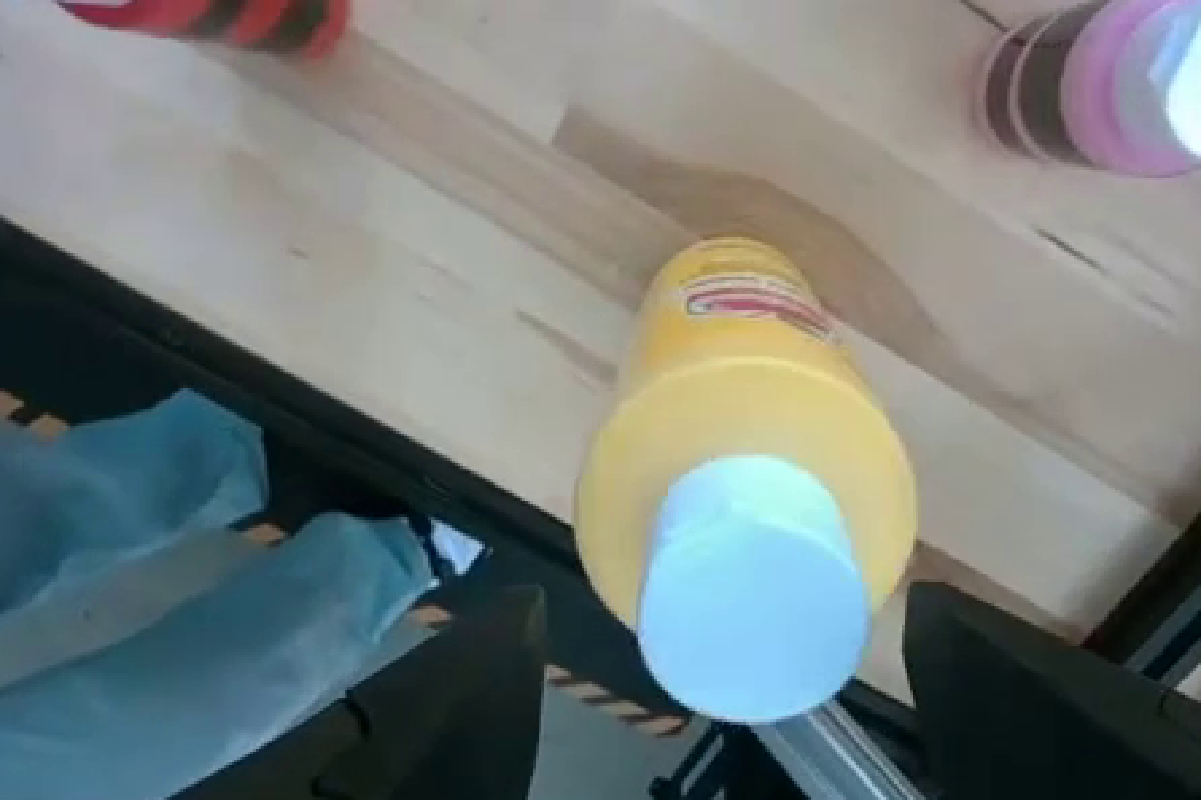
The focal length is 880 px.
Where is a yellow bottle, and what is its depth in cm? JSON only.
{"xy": [749, 510], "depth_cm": 9.8}
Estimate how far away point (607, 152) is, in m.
0.234
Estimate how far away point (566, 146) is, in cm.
23.4
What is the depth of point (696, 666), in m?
0.101
